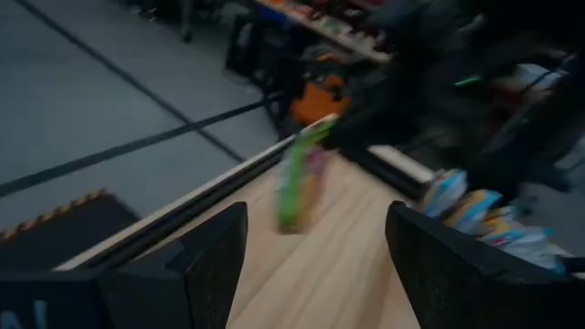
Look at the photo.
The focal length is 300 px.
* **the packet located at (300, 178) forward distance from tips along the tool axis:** 0.150 meters
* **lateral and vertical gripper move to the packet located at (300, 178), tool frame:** left 0.006 meters, then down 0.045 meters
